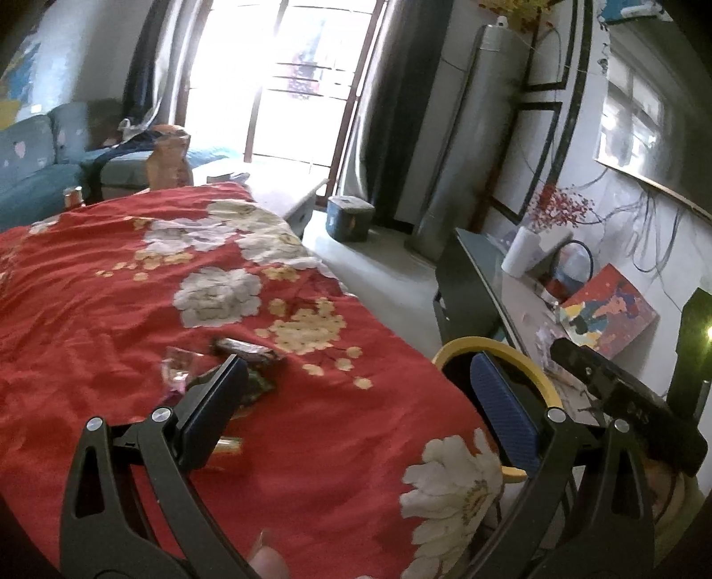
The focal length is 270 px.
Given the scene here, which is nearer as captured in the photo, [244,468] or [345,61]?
[244,468]

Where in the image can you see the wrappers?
[256, 349]

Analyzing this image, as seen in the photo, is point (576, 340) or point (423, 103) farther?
point (423, 103)

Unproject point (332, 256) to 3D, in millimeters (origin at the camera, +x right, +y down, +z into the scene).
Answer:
(-140, -166, 1649)

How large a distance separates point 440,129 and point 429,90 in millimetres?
310

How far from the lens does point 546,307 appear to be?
2.678 feet

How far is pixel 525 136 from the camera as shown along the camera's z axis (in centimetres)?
131.9

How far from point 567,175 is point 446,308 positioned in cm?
90.5

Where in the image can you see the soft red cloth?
(111, 290)

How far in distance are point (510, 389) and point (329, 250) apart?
1646 mm

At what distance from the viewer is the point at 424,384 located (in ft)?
0.863

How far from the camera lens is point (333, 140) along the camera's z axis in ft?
6.759

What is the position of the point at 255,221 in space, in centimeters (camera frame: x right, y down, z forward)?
(-18.8, -11.7, 47.9)

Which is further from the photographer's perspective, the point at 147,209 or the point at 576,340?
the point at 576,340

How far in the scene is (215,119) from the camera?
1.932 metres

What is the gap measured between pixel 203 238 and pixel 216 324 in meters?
0.195

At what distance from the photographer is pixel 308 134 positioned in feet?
6.751

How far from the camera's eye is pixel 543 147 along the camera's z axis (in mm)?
1131

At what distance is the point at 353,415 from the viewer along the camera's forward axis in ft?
0.718
